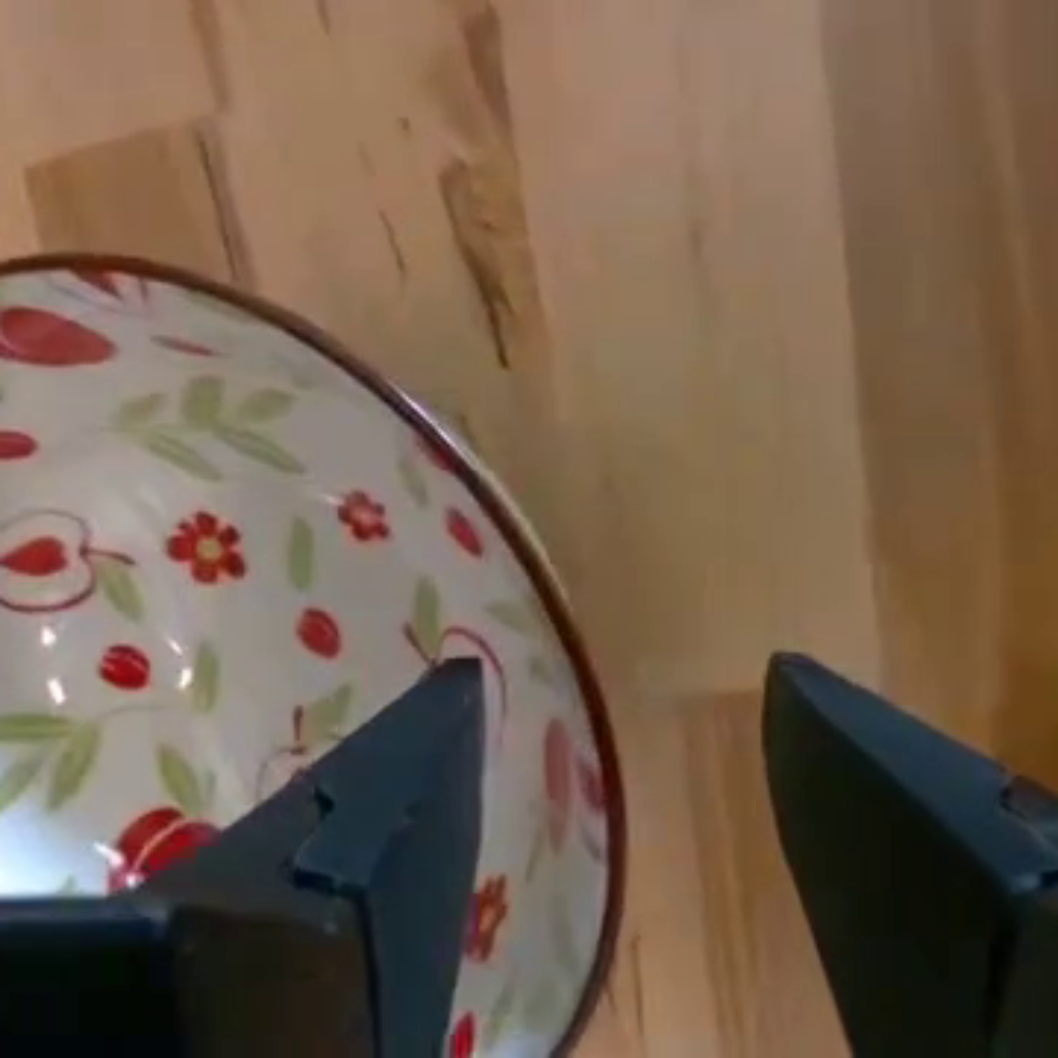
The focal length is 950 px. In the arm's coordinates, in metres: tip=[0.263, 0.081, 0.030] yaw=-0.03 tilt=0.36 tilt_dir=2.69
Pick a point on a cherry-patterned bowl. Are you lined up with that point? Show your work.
Cherry-patterned bowl: pixel (136, 542)
Where the gripper would land: (697, 596)
Error right in the picture ≈ -0.097 m
Error up in the picture ≈ 0.003 m
Picture right, in the arm's axes = (cos(yaw), sin(yaw)) = (cos(-0.03), sin(-0.03)) = (1.000, -0.030)
Picture up, in the arm's axes = (-sin(yaw), cos(yaw)) = (0.030, 1.000)
Move = error right · picture right + error up · picture up = -0.097 · (1.000, -0.030) + 0.003 · (0.030, 1.000) = (-0.097, 0.006) m
New position = tip + move = (0.263, 0.081) + (-0.097, 0.006) = (0.166, 0.087) m
Length of the move = √((-0.097)² + 0.006²) = 0.097 m
Lined up (within 0.02 m)? 0.097 ≥ 0.02, so no
